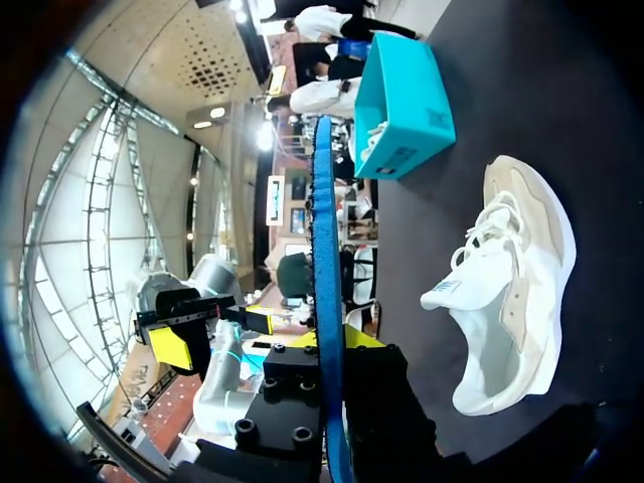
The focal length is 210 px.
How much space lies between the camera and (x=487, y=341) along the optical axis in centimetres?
17.4

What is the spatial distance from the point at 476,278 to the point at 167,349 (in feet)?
0.791

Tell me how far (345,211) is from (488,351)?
2.573 metres

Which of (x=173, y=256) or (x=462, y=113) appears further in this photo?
(x=173, y=256)

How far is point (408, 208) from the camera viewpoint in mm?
589

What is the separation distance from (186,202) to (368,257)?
18.213 ft

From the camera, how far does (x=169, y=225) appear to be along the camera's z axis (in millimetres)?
4077

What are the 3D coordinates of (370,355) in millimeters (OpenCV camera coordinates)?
(14, 44, 77)

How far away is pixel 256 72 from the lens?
12.633 feet

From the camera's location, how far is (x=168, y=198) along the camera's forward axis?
13.034 ft

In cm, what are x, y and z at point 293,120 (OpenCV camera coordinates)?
(-90.9, -269.8, 385.5)

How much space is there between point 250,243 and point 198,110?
4.365 metres

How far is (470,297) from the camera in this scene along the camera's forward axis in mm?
120

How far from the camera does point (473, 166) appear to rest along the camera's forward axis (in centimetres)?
28.5

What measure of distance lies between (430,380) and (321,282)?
49.4cm

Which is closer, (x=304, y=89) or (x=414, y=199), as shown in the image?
(x=414, y=199)

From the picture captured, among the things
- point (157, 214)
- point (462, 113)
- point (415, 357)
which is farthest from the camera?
point (157, 214)

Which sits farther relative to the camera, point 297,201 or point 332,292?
point 297,201

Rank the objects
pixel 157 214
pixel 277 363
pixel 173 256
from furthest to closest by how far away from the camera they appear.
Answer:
pixel 173 256 > pixel 157 214 > pixel 277 363

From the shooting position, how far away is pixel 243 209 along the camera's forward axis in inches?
225.93

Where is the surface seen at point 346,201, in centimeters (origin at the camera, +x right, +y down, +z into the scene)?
(13.4, -58.8, 268.6)

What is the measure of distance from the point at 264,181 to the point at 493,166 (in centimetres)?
617.9

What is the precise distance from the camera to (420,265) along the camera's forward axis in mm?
511
